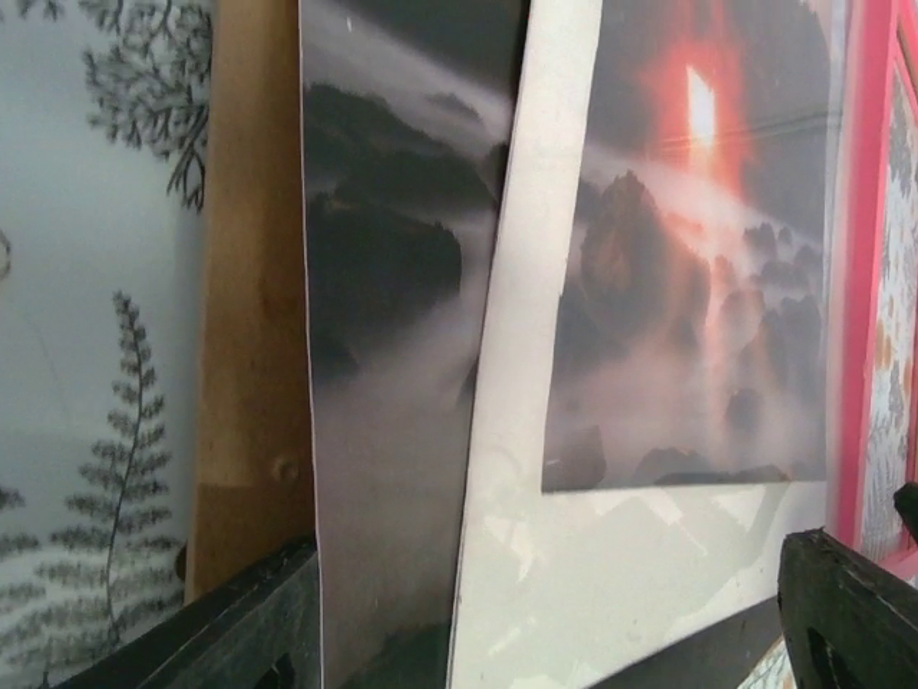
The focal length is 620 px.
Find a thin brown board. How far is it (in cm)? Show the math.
Pixel: (253, 444)
Endpoints: (203, 298), (304, 303)
Apparent size = √((304 - 203)² + (303 - 298)²) = 101 px
Physical size ≈ 1.5 cm
Depth = focal length · physical size / apparent size = 620 · 1.5 / 101 = 9.2 cm
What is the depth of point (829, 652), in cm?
8.3
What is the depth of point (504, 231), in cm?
13.1
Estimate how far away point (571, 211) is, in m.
0.152
